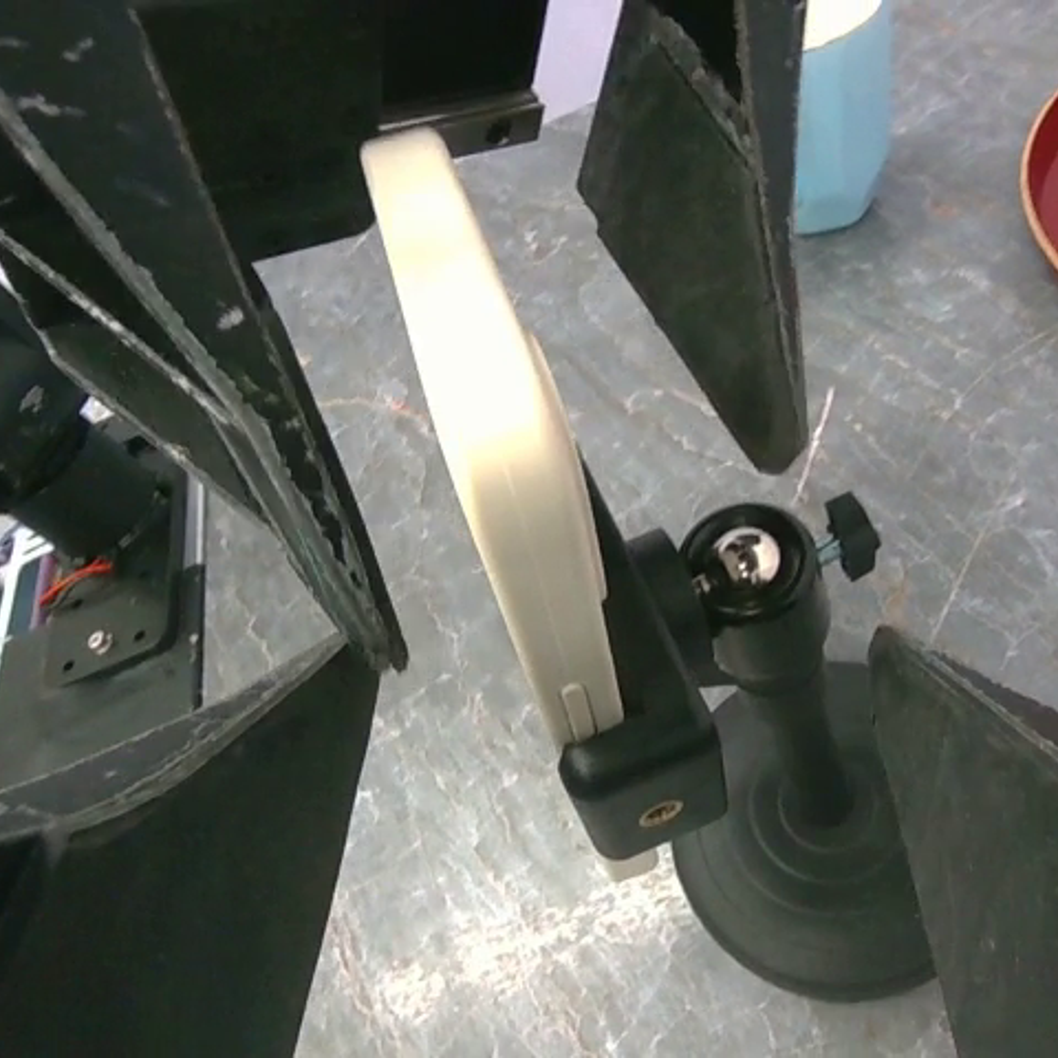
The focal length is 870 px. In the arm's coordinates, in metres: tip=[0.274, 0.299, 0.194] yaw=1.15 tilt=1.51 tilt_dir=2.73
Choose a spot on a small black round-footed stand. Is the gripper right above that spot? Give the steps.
Small black round-footed stand: pixel (805, 871)
Spot straight below the gripper: (624, 651)
Error right in the image ≈ 0.018 m
Error up in the image ≈ 0.005 m (measured parallel to the ground, though from here the point appears below the landing spot)
Image right, in the arm's axes = (cos(yaw), sin(yaw)) = (cos(1.15), sin(1.15)) = (0.408, 0.913)
Image up, in the arm's axes = (-sin(yaw), cos(yaw)) = (-0.913, 0.408)
Move = error right × image right + error up × image up = 0.018 × (0.408, 0.913) + 0.005 × (-0.913, 0.408) = (0.003, 0.018) m
Target = tip + move = (0.274, 0.299) + (0.003, 0.018) = (0.277, 0.317) m
Length of the move = √(0.003² + 0.018²) = 0.018 m
Lined up (within 0.02 m)? 0.018 < 0.02, so yes
